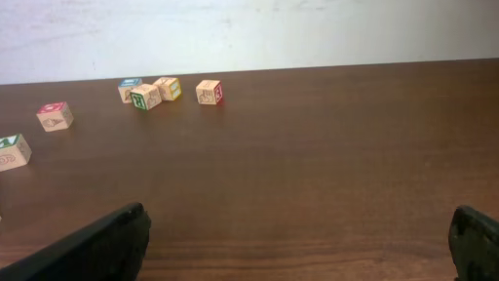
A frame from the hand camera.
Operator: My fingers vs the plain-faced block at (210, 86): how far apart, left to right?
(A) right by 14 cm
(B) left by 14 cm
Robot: B
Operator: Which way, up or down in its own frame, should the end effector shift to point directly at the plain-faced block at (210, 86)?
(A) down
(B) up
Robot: A
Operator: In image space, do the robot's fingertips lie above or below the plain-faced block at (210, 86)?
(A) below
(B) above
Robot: A
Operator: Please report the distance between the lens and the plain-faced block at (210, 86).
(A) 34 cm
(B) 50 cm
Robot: B
